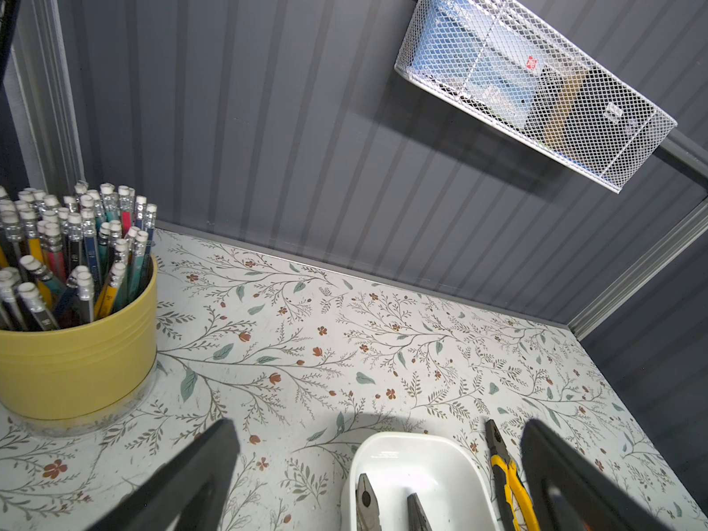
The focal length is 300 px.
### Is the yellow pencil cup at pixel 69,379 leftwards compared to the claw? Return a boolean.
true

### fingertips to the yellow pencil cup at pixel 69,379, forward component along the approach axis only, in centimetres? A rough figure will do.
The yellow pencil cup at pixel 69,379: 10 cm.

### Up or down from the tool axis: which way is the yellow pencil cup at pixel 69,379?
The gripper should go down.

